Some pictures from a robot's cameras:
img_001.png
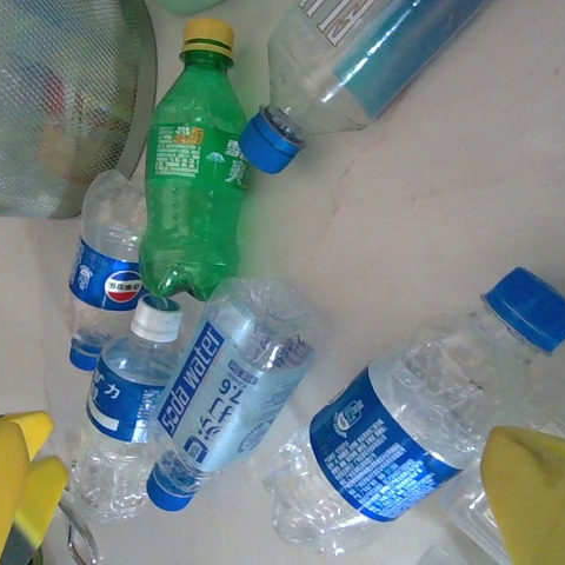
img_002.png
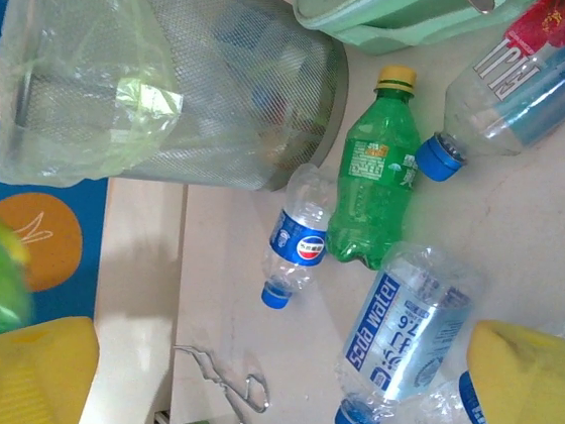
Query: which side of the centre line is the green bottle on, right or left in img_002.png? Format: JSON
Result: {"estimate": "right"}
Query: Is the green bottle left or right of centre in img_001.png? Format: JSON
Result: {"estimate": "left"}
